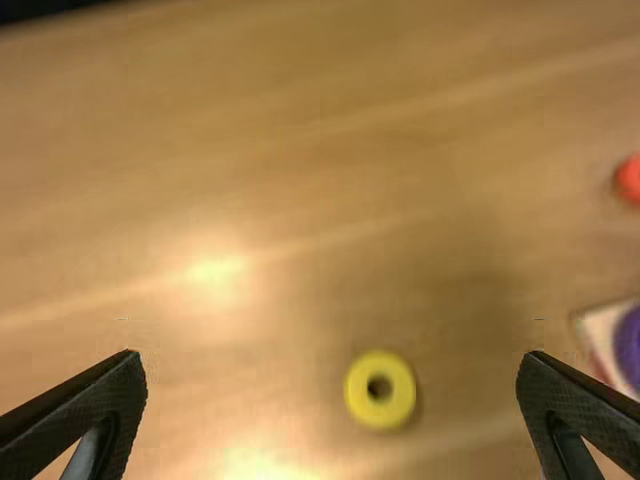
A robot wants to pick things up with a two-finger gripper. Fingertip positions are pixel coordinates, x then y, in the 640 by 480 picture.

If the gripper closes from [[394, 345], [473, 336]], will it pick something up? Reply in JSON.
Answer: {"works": false, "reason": "misses"}

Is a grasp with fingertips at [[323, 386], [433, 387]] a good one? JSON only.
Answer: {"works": true}

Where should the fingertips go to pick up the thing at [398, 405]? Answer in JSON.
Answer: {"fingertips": [[355, 346], [403, 436]]}

